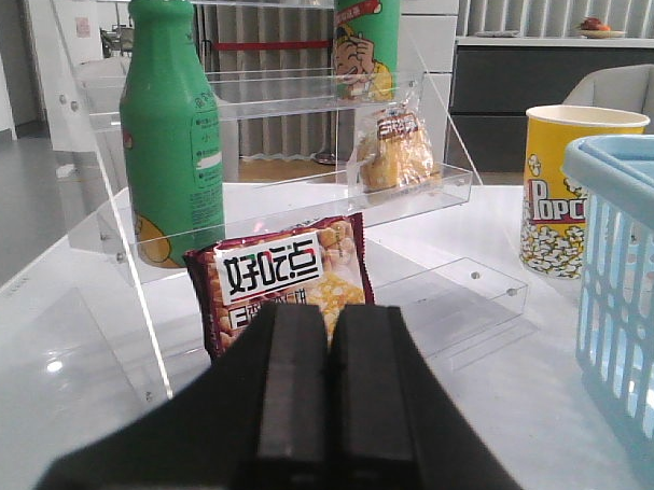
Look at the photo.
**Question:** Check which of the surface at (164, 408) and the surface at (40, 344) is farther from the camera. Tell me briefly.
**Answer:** That would be the surface at (40, 344).

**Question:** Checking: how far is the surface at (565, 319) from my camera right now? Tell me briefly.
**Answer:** Depth: 0.518 metres.

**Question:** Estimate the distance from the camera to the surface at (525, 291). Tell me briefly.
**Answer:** The camera is 0.564 metres from the surface at (525, 291).

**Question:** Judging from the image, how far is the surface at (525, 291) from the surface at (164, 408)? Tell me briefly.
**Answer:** Best guess: 0.542 metres.

